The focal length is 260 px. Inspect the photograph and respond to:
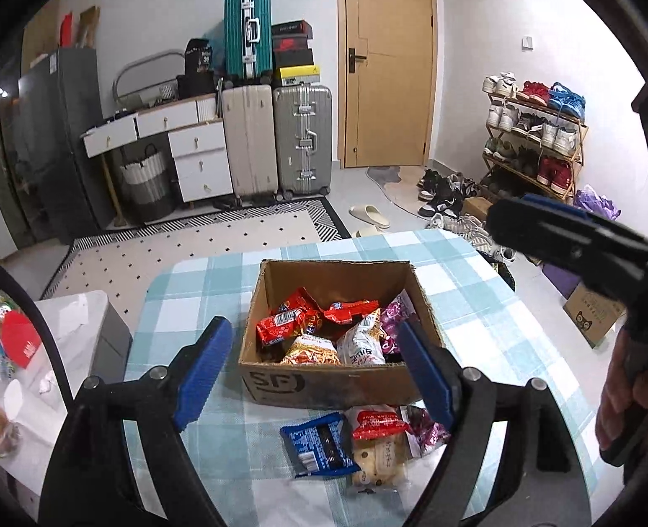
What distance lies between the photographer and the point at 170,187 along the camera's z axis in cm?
186.0

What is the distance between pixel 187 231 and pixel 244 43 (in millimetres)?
1540

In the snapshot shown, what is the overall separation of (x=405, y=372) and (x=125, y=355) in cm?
82.4

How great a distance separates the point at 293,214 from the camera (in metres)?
1.911

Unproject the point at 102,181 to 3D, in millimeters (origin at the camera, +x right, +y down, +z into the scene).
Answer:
(-1876, -668, 1487)

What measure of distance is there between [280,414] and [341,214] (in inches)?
70.70

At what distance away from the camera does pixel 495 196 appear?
5.941ft

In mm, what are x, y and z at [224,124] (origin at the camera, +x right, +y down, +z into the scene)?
(-752, -1044, 1639)

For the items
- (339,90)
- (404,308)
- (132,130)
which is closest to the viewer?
(404,308)

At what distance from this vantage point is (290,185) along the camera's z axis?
2.169m

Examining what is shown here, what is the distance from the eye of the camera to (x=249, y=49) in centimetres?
141.0

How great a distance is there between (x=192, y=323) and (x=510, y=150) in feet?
7.750

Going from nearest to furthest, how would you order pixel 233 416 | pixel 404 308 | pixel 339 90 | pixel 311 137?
1. pixel 233 416
2. pixel 404 308
3. pixel 311 137
4. pixel 339 90

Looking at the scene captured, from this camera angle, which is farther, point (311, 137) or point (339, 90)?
point (339, 90)

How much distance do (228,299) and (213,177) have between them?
5.618 ft

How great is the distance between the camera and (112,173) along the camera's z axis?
60.45 inches

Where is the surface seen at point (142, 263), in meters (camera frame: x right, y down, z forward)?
(-1.195, 0.011, 1.391)

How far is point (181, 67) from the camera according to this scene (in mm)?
1429

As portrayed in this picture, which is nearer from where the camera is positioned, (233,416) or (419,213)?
(233,416)

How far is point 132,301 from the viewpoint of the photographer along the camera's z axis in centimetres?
114.0

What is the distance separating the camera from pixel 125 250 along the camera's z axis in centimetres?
149.6

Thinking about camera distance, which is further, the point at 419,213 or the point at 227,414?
the point at 419,213

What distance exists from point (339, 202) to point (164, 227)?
4.871 ft
